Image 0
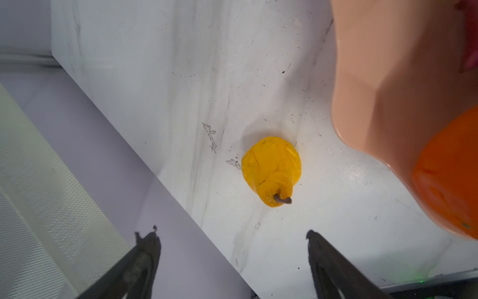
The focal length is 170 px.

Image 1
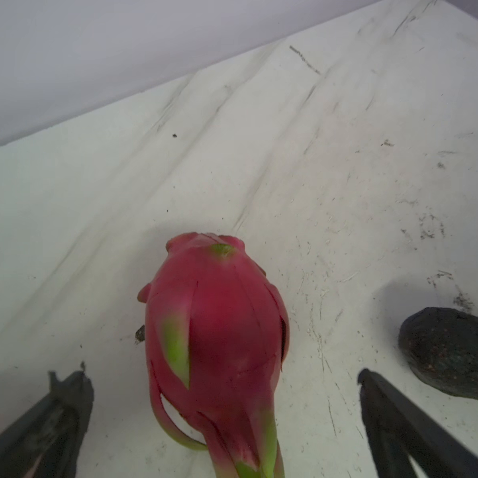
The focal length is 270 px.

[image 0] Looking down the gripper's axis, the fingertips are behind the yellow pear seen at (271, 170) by 6.9 cm.
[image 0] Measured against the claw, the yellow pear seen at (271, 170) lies right.
